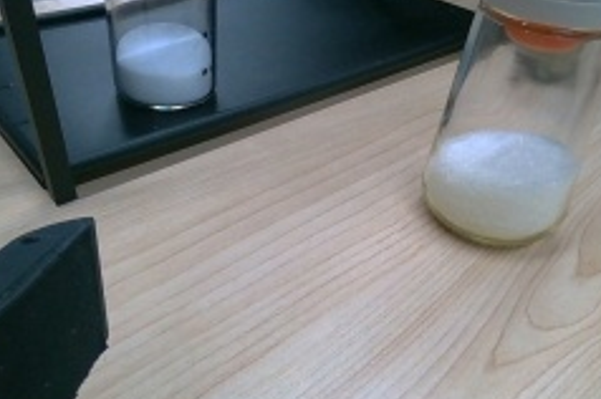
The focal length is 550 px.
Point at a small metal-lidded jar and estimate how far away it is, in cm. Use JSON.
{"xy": [160, 16], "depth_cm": 28.8}
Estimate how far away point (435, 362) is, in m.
0.195
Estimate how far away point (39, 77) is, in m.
0.221
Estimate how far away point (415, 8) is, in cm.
48.7
